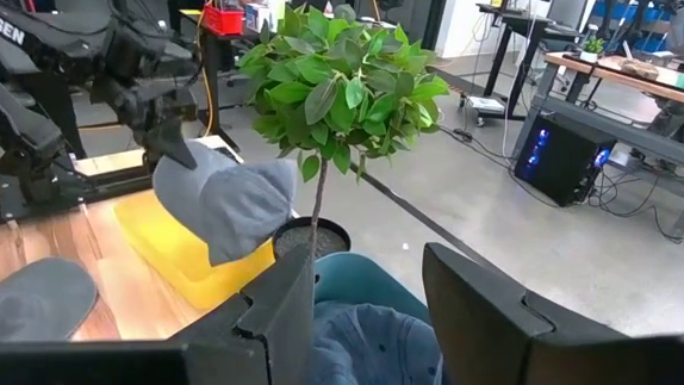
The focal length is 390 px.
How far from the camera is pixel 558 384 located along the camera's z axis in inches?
2.08

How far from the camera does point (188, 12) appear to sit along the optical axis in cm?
280.1

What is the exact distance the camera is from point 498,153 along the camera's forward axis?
3.27 m

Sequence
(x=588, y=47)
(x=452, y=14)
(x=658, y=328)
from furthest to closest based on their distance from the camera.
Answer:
(x=452, y=14) → (x=588, y=47) → (x=658, y=328)

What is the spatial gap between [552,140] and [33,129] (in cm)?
282.4

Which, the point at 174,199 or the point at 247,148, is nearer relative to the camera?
the point at 174,199

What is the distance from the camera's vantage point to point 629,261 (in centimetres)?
220.0

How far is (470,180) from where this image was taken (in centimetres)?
282.8

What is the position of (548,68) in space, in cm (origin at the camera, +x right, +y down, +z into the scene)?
(149.5, -89.7, 280.1)

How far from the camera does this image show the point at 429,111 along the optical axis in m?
0.42

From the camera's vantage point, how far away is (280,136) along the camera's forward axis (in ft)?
1.39

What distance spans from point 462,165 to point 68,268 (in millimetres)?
2814

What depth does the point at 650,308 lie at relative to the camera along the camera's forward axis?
1.90 metres

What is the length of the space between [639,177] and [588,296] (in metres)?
1.53

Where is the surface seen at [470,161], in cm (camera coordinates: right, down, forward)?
(102.0, -24.7, 310.2)

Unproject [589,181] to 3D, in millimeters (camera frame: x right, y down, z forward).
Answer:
(1632, -71, 2559)

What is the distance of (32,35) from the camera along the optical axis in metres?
0.54

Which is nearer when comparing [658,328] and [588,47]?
[658,328]

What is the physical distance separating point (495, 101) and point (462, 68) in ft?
3.92

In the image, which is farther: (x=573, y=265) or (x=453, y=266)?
(x=573, y=265)

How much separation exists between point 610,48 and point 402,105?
10.535ft

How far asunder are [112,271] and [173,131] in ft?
0.84

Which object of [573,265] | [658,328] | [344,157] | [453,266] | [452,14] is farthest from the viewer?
[452,14]
